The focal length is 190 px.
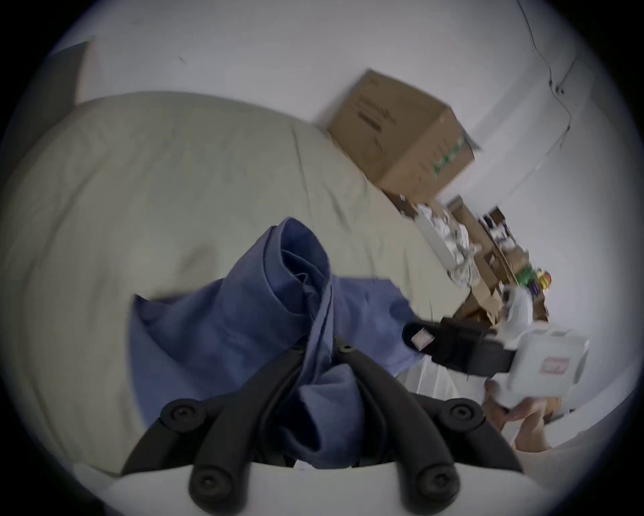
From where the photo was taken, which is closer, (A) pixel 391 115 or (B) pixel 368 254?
(B) pixel 368 254

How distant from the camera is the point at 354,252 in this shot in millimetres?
406

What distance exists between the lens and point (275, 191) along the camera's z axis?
389 mm

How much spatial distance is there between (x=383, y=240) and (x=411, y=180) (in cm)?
51.2

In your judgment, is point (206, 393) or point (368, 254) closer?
point (206, 393)

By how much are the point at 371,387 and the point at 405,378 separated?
33.3 cm

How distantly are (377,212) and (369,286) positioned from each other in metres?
0.347

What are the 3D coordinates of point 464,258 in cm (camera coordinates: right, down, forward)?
(70.1, -0.2, 77.1)

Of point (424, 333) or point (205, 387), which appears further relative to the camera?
point (424, 333)

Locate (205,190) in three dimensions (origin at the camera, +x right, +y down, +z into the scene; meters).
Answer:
(-0.212, -0.123, 0.290)

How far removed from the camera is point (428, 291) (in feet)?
1.642

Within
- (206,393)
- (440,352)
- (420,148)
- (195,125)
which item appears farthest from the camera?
(420,148)

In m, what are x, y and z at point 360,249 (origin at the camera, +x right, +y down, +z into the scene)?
(0.086, -0.021, 0.426)

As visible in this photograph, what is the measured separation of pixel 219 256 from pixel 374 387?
9.86 inches

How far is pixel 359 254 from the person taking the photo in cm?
41.4

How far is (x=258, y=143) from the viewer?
0.485 meters

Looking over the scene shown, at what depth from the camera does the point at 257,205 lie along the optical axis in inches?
13.22

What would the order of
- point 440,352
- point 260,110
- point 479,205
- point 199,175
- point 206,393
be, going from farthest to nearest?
point 479,205 > point 260,110 > point 199,175 > point 440,352 > point 206,393

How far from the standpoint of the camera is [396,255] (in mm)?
510

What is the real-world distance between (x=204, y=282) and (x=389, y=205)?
0.714 m

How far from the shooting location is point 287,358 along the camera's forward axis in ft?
0.264

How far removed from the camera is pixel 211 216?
10.60 inches

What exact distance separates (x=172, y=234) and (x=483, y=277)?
5.360ft
